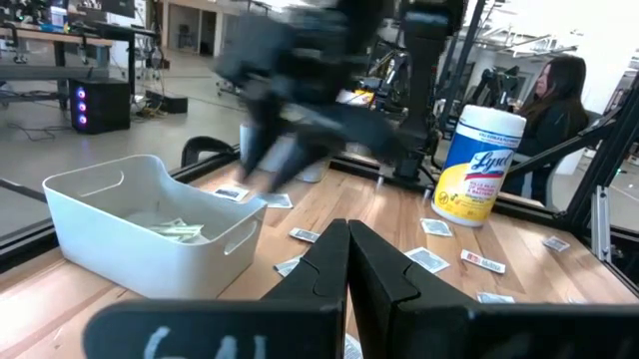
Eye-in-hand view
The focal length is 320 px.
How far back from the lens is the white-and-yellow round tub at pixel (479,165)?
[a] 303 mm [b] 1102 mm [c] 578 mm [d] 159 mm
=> c
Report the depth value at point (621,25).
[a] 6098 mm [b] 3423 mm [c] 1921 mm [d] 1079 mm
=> b
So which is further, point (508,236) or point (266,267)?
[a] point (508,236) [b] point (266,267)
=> a
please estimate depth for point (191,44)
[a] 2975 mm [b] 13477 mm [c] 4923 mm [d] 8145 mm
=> c
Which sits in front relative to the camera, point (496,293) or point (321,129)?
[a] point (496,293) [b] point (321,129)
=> b
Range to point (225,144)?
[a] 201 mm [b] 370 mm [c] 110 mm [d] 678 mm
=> d
